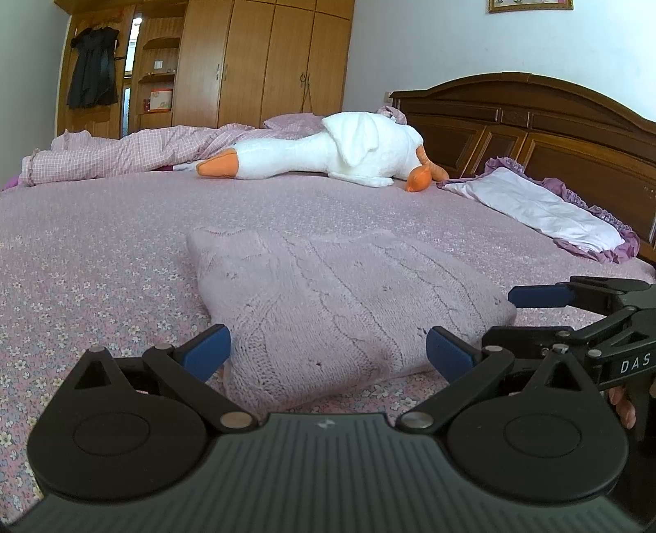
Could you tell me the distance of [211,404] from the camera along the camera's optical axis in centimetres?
6.5

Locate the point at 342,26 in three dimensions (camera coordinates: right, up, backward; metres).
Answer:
(0.158, 2.376, -2.492)

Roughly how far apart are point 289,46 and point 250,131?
2.03 metres

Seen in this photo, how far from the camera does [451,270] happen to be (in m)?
0.25

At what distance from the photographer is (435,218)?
654 millimetres

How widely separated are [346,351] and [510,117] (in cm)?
161.5

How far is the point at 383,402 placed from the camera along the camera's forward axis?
0.576 feet

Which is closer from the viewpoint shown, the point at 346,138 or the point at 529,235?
the point at 529,235

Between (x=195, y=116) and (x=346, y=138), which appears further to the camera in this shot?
(x=195, y=116)

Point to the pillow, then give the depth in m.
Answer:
[533,209], 0.825 m

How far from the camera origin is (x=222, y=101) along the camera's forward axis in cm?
241.3

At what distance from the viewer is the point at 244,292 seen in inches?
7.68

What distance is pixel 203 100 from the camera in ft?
7.67

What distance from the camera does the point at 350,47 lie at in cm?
259.7

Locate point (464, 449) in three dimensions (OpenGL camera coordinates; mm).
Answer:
(27, -37, -48)

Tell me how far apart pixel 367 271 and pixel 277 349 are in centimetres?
11.3

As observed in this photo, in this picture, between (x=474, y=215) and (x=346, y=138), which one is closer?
(x=474, y=215)

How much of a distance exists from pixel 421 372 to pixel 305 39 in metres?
3.15
